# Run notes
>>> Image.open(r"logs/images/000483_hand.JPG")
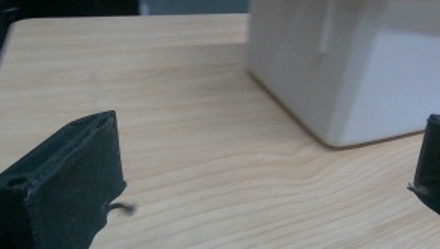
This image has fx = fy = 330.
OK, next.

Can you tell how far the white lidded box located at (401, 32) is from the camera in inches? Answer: around 7.6 inches
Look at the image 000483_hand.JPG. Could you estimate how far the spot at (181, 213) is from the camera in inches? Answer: around 7.3 inches
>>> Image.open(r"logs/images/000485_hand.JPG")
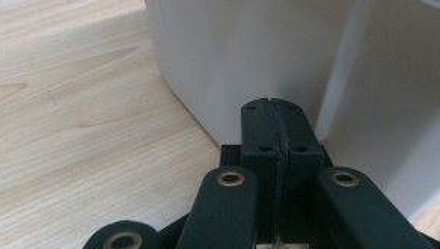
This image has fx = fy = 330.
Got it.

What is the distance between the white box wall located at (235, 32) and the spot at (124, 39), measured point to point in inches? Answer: around 6.4 inches
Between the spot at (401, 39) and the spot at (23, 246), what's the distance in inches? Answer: around 6.2 inches
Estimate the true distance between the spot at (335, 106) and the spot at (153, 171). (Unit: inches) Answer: around 4.3 inches
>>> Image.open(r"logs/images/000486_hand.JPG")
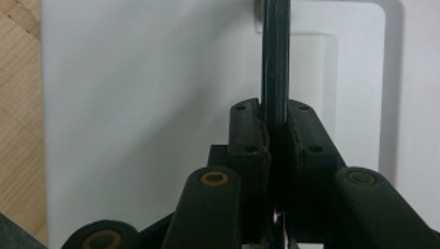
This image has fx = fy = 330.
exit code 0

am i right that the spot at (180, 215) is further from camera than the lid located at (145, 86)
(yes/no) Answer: no
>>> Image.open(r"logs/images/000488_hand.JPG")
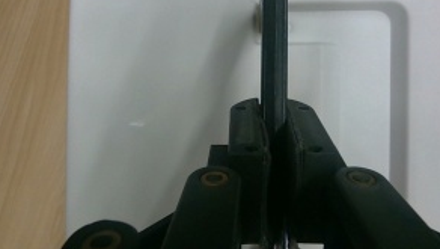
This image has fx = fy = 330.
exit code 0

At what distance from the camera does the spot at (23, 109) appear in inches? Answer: around 14.5 inches
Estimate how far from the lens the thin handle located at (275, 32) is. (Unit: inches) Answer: around 3.7 inches
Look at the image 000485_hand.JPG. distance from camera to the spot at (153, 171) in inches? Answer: around 6.5 inches
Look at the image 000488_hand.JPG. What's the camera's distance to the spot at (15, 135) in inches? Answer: around 14.5 inches
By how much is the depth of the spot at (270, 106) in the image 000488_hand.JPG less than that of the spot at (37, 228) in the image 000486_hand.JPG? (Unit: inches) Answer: 2.7 inches
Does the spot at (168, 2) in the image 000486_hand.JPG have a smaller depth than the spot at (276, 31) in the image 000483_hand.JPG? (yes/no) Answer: yes
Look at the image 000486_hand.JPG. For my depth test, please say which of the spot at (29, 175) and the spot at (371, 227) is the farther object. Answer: the spot at (29, 175)
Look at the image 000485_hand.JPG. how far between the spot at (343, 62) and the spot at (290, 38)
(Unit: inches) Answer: around 0.6 inches
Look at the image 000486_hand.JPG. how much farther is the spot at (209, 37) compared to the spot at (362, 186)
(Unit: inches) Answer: around 3.3 inches
